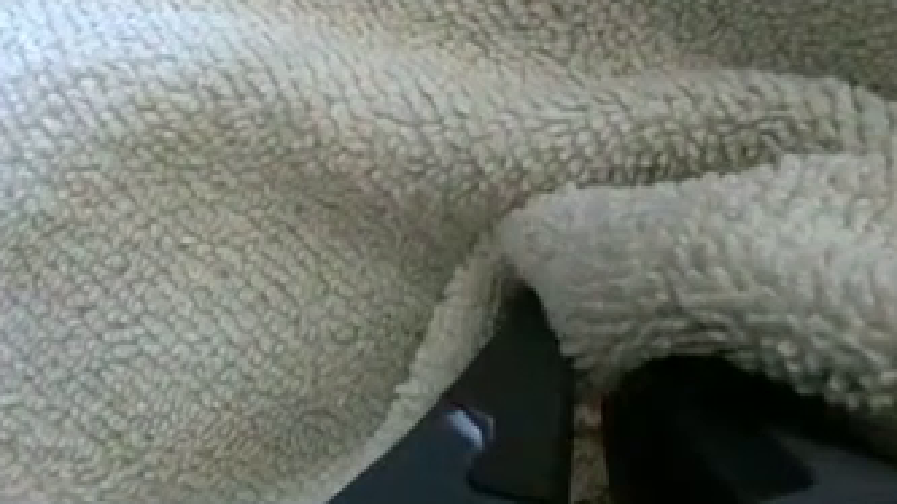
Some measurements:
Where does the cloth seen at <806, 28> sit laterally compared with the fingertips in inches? Probably 1.0 inches to the right.
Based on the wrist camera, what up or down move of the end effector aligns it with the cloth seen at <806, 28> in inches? Shift 1.4 inches up to line up.
